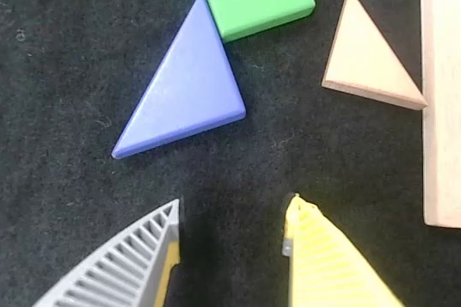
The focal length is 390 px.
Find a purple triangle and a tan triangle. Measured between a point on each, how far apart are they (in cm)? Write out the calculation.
Purple triangle: pixel (187, 88), depth: about 13.4 cm
Tan triangle: pixel (365, 58), depth: about 13.4 cm
Offset in the image plane: about 6.1 cm
Depth offset = 13.4 - 13.4 = 0.0 cm
Total distance = sqrt(offset in the image plane^2 + depth offset^2) = sqrt(6.1^2 + 0.0^2) = 6.1 cm
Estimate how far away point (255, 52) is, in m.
0.14
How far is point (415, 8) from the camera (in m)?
0.14
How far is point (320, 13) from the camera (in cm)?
14.5
